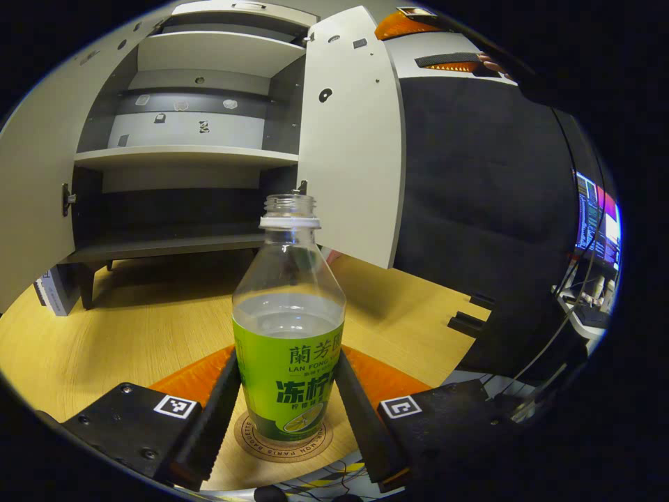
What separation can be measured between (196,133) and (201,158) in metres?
0.25

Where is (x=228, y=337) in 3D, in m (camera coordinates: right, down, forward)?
(-0.153, 0.150, 0.283)

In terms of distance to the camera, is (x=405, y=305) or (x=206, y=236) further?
(x=405, y=305)

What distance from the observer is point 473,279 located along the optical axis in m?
1.30

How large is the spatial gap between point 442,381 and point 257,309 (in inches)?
11.88

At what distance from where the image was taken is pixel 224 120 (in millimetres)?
510

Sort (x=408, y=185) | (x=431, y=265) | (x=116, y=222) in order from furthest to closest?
(x=431, y=265) > (x=408, y=185) > (x=116, y=222)

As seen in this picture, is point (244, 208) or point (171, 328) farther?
point (244, 208)

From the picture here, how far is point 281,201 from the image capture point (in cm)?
10.0

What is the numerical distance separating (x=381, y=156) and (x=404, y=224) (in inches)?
30.94

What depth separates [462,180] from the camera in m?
1.13

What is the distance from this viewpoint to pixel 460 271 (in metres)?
1.24

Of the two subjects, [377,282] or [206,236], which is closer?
[206,236]

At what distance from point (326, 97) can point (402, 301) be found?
51.2cm

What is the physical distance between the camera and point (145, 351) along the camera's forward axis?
0.631 ft

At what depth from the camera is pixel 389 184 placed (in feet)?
0.90

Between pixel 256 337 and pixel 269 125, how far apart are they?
70.3 centimetres

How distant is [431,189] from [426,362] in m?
1.01

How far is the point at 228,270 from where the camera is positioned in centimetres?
52.5

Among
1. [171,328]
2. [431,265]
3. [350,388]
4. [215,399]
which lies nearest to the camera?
[215,399]

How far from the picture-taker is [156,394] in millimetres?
50

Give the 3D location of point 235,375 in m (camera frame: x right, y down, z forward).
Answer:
(-0.054, 0.084, 0.103)

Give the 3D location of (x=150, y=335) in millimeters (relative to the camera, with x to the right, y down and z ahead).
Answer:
(-270, 149, 229)
